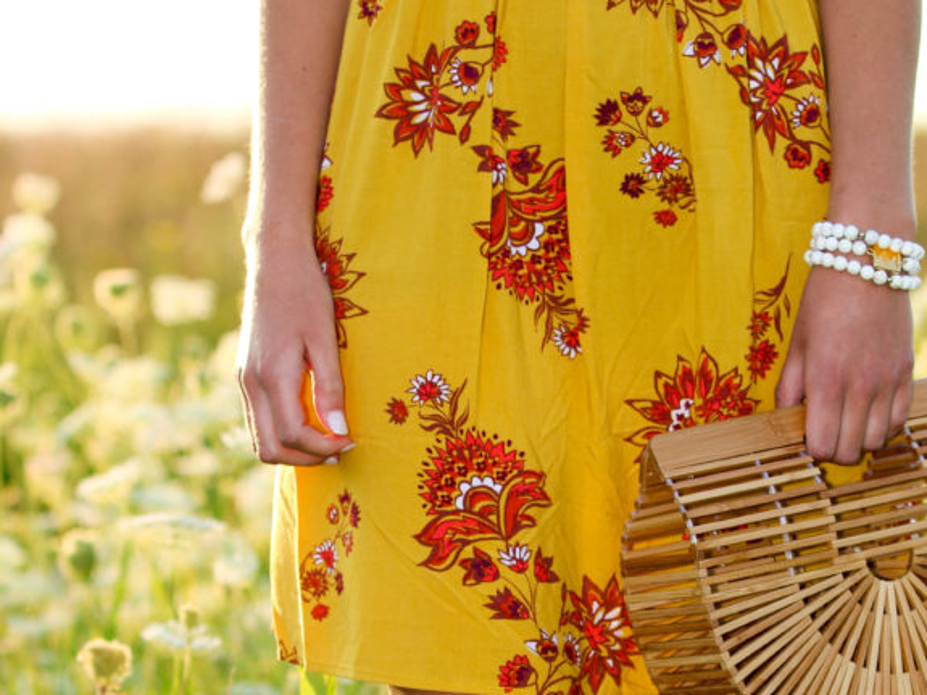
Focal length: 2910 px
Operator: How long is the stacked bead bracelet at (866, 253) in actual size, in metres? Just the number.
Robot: 0.08
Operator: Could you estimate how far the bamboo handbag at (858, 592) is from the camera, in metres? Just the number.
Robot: 1.98
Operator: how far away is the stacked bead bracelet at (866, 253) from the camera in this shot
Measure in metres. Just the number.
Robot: 2.04
